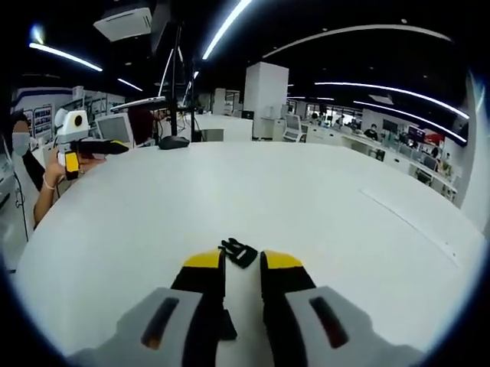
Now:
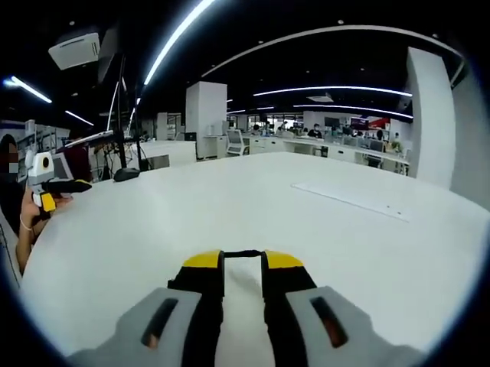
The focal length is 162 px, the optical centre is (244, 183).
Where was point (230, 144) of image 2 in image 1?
[288, 129]
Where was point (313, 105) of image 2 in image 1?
[373, 104]
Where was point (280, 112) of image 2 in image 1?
[340, 105]
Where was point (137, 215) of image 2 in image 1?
[173, 193]
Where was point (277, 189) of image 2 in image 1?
[345, 191]
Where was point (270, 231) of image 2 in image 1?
[340, 249]
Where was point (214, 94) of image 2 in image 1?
[275, 77]
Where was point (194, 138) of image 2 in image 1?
[252, 117]
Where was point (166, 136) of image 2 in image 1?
[223, 111]
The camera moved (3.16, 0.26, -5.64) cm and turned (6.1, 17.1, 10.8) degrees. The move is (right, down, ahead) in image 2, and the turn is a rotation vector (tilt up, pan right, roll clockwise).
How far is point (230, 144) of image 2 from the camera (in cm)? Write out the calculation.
Match in image 1: (288, 129)
Lens distortion: small
Without the rotation = (288, 129) rotated by (-6.1, -17.1, -10.8) degrees = (230, 146)
Parallax in y = 146 - 144 = 2 px, too small to triangulate
Estimated depth ~ 336.8 cm
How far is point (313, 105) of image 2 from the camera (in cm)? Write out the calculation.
Match in image 1: (373, 104)
Lens distortion: too large to triangulate
Estimated depth ~ 466.3 cm
